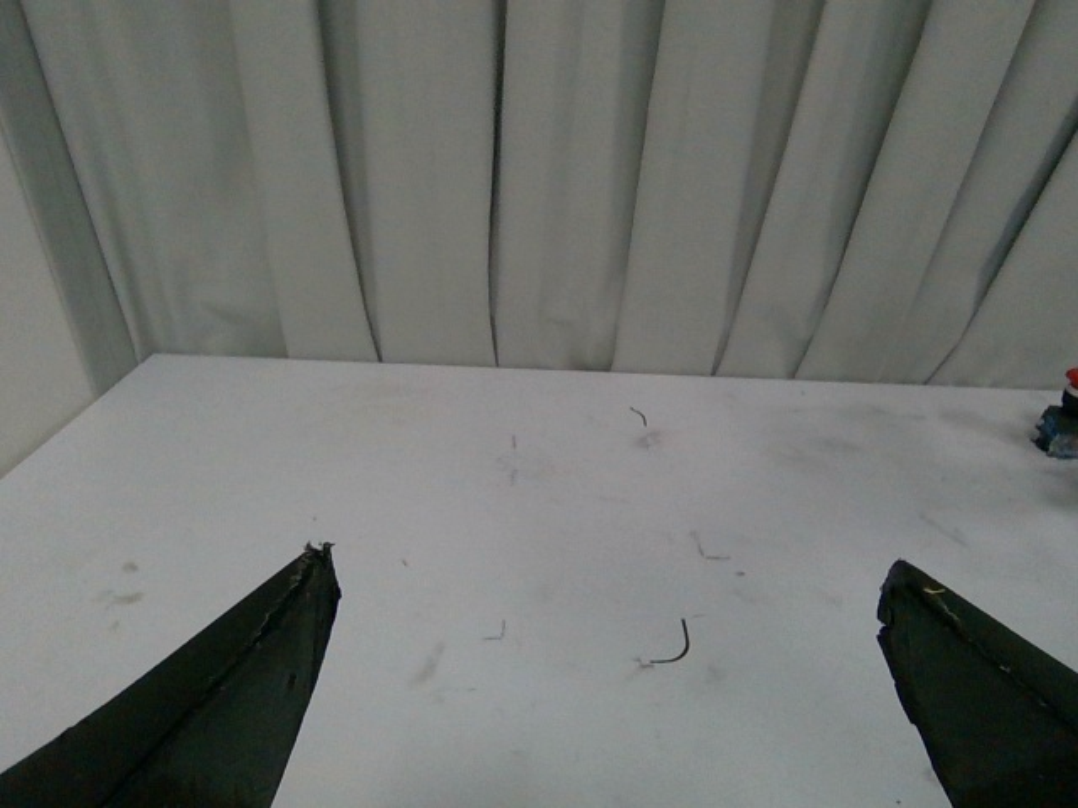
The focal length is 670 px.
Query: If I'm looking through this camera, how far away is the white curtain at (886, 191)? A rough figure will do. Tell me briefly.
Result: Relative to the camera, the white curtain at (886, 191) sits at a depth of 562 mm.
